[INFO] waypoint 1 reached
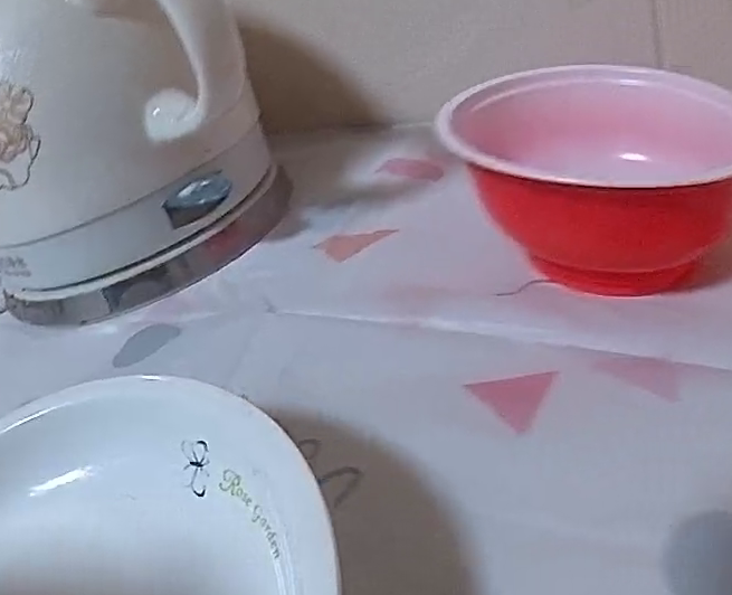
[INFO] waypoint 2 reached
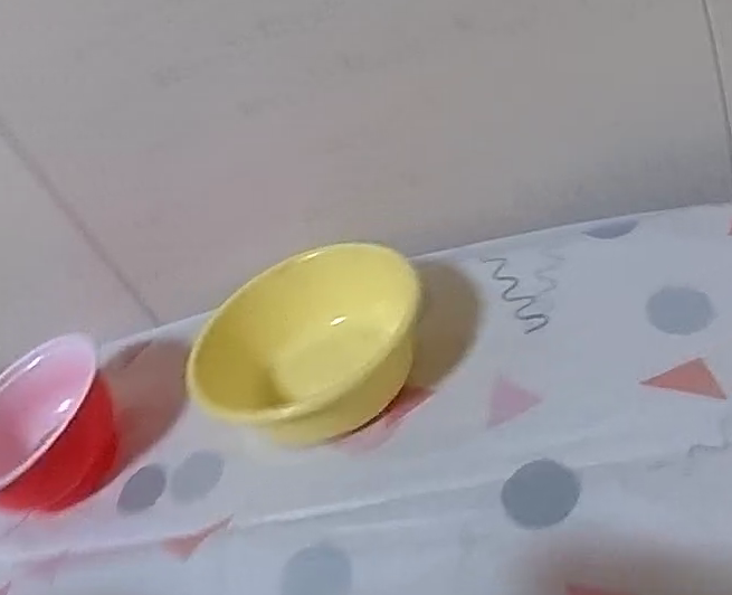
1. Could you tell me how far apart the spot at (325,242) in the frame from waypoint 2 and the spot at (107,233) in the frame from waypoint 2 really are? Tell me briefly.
I get 13.5 centimetres.
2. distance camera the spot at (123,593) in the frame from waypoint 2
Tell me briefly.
Around 27.8 centimetres.
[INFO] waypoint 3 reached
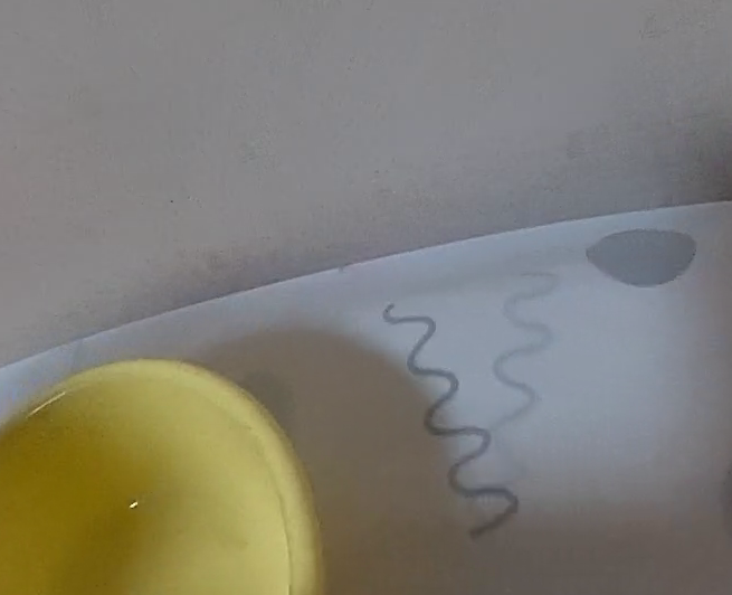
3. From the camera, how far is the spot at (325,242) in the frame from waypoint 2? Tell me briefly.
41.0 centimetres, roughly.
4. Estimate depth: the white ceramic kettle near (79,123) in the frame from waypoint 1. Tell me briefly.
It's 24.2 centimetres away.
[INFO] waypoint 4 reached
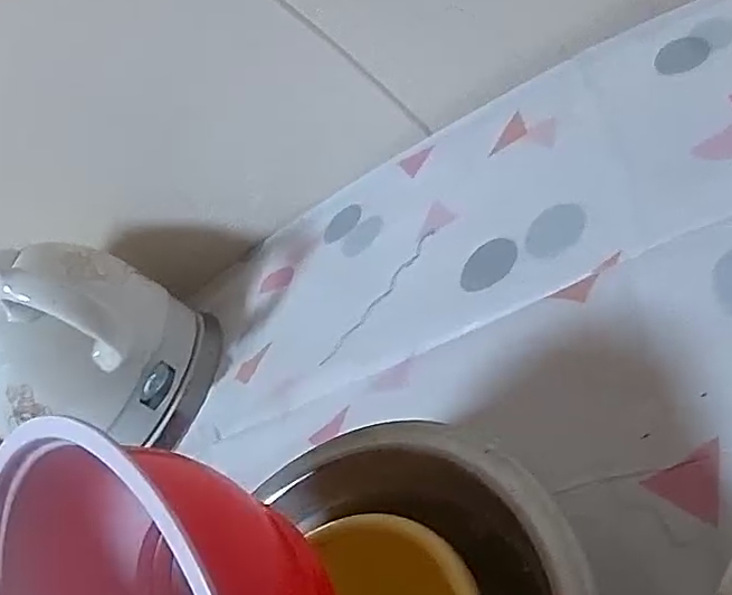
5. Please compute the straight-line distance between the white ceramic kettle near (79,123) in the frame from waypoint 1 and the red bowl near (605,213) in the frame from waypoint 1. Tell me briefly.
About 18.5 centimetres apart.
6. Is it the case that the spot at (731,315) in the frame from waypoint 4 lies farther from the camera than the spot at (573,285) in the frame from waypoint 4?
No.
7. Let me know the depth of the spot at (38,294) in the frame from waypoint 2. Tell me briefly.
It's 43.8 centimetres away.
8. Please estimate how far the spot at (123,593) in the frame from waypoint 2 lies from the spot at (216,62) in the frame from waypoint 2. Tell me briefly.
The distance is about 27.0 centimetres.
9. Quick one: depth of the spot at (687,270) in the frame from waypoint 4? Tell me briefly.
Looks like 21.9 centimetres.
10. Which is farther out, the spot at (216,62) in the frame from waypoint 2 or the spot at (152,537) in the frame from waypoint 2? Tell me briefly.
The spot at (216,62) in the frame from waypoint 2, by depth.
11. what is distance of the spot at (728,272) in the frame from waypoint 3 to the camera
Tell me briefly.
17.2 centimetres or so.
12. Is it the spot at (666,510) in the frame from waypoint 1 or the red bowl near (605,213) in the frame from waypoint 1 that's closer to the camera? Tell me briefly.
The spot at (666,510) in the frame from waypoint 1, by the look of it.
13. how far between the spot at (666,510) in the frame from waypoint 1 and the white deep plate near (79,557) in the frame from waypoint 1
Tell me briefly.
roughly 14.8 centimetres
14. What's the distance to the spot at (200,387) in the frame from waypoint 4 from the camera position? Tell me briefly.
About 43.3 centimetres from the camera.
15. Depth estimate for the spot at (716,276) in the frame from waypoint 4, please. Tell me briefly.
Depth: 20.9 centimetres.
